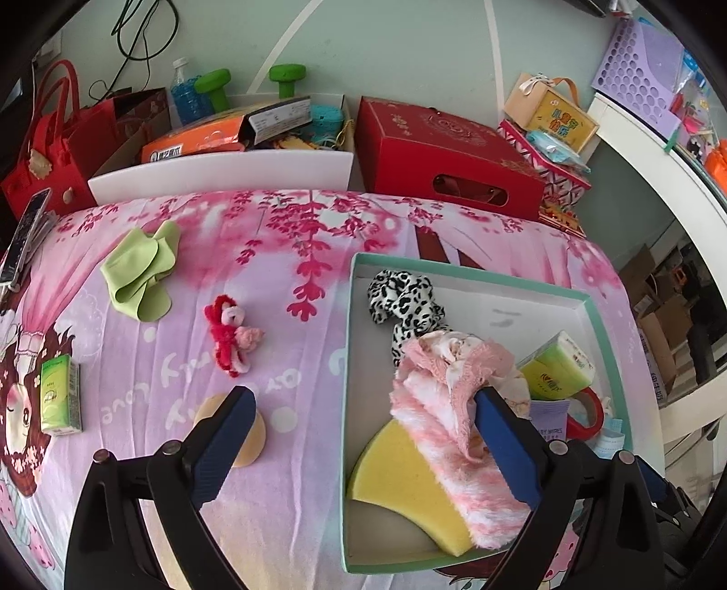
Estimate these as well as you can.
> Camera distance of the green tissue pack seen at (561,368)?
6.4 in
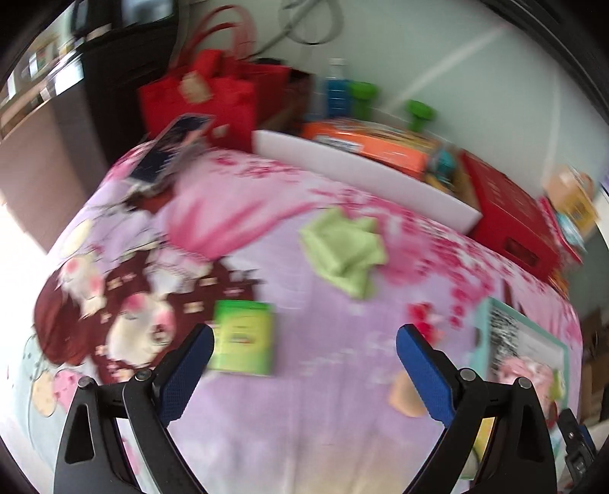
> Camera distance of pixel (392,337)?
8.6 in
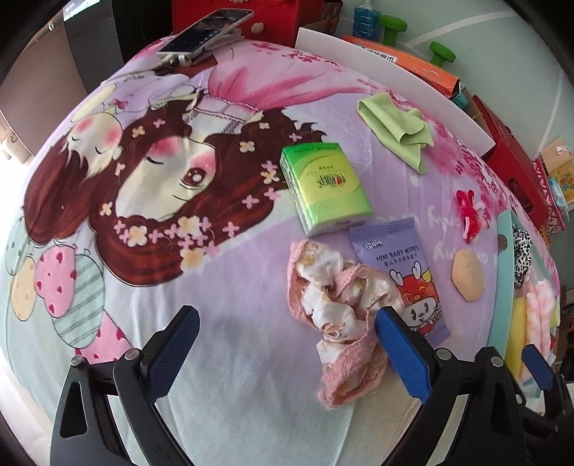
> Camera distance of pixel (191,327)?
3.9 in
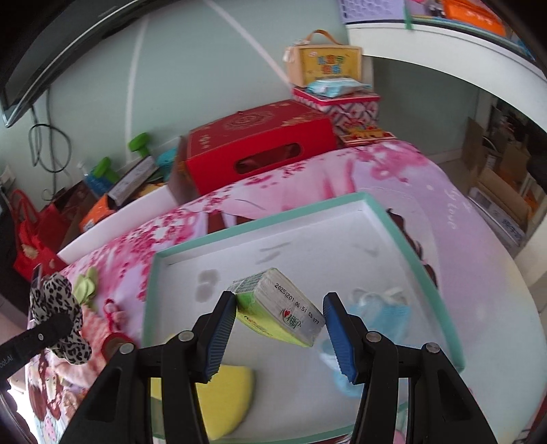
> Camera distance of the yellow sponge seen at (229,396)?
5.1 in
